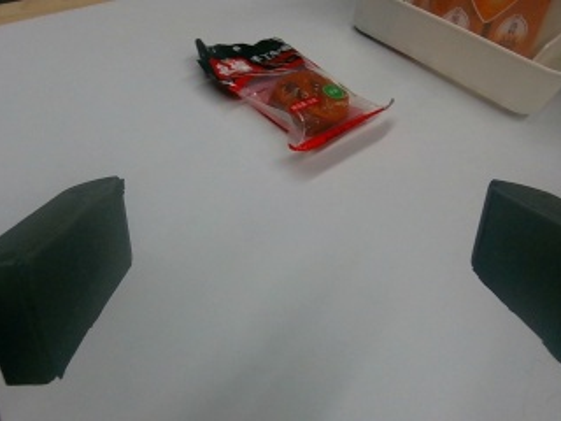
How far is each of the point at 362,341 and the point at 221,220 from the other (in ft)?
0.337

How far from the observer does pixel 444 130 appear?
13.07 inches

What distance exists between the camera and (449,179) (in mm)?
290

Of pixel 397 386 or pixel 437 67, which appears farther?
pixel 437 67

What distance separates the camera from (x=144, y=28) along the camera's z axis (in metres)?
0.350

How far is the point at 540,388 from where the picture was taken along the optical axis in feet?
0.641

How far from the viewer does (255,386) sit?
0.556 feet

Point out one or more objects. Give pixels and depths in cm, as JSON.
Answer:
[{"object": "packet", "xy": [297, 93], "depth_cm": 28.7}, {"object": "tray", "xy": [475, 60], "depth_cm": 35.5}]

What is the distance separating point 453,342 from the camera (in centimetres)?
20.2

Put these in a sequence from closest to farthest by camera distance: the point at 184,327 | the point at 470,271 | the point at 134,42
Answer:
the point at 184,327, the point at 470,271, the point at 134,42

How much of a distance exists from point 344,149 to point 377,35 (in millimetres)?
195

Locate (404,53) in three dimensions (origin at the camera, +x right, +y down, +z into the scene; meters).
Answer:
(0.131, -0.167, 0.404)

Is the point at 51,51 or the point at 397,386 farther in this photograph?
the point at 51,51

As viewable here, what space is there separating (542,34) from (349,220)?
350 millimetres

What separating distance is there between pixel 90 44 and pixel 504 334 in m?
0.369

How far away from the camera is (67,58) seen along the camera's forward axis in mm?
299

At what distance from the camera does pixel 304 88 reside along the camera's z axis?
0.962ft

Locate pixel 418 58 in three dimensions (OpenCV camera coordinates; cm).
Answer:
(14.2, -15.7, 39.3)
